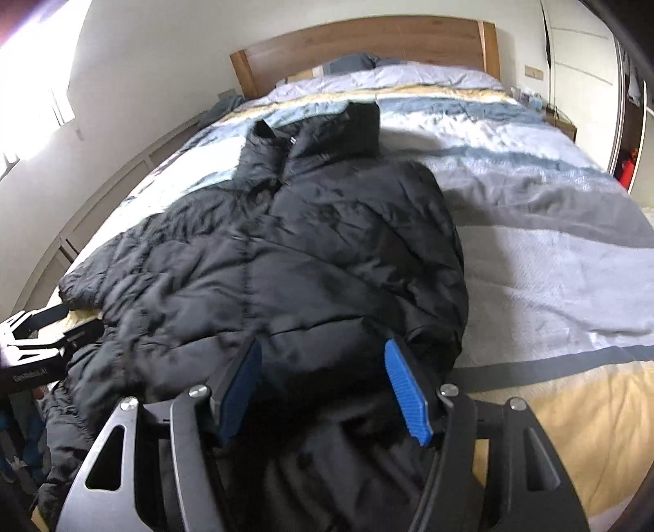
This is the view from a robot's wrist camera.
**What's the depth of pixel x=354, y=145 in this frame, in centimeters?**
37.6 centimeters

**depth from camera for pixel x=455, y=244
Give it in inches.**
7.7 inches

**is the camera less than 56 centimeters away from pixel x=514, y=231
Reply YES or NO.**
YES

